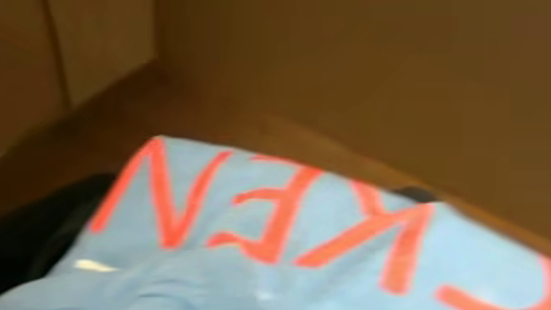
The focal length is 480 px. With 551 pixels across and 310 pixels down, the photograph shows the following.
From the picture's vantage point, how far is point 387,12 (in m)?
0.338

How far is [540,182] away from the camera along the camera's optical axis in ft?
1.140

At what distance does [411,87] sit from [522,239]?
14.1 cm

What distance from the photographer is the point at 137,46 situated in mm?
451

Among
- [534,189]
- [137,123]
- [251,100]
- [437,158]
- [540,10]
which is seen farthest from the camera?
[251,100]

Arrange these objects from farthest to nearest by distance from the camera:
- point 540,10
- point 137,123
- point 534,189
point 137,123
point 534,189
point 540,10

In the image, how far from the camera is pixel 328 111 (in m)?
0.411

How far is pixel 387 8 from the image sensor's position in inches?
13.22

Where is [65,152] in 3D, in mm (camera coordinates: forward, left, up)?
(377, 174, 2)

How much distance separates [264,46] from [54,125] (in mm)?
194

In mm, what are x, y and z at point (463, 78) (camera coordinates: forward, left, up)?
(335, -124, 51)

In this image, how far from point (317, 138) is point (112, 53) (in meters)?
0.202

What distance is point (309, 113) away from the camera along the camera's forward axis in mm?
422

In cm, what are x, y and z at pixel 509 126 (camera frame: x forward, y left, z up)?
(33.7, -15.5, 1.8)

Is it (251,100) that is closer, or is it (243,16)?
(243,16)

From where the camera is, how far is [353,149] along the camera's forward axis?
41.9 centimetres

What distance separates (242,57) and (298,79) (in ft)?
0.183

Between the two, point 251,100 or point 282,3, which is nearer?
point 282,3

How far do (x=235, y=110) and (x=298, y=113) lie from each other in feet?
0.193

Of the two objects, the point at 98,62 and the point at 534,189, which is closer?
the point at 534,189

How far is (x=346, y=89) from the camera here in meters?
0.390

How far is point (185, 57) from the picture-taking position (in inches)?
18.22

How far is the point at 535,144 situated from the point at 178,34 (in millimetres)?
307
